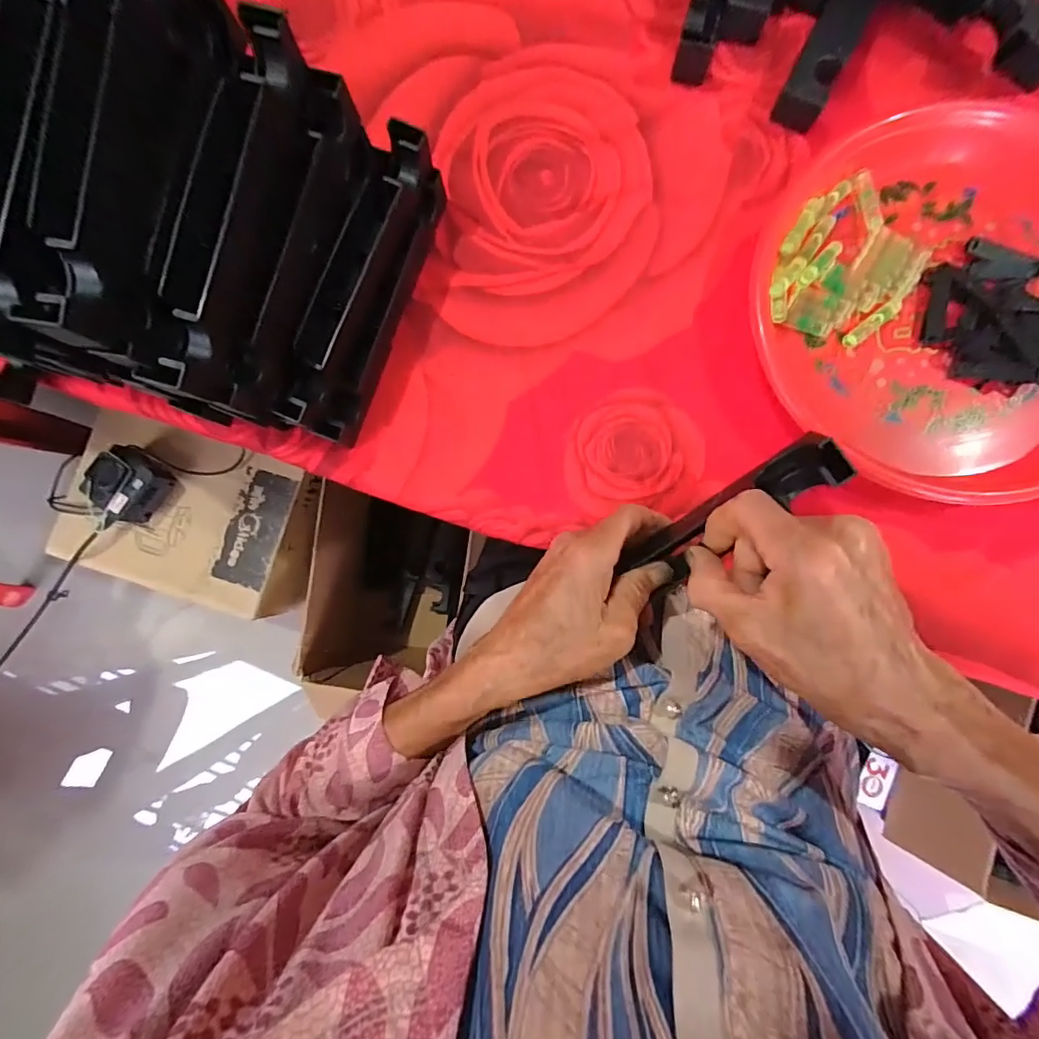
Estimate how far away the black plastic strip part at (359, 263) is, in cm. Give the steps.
Edges: (424, 134), (309, 431)
Real span ≈ 21.6 cm
Span in the image = √((424 - 309)² + (431 - 134)²) = 318 px
Focal length ≈ 490 px
Depth = focal length × real span / span in the image = 490 × 21.6 / 318 = 33.3 cm
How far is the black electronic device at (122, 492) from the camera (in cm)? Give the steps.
Edges: (161, 462), (102, 528)
Real span ≈ 11.7 cm
Span in the image = √((161 - 102)² + (528 - 462)²) = 89 px
Depth = focal length × real span / span in the image = 490 × 11.7 / 89 = 64.4 cm
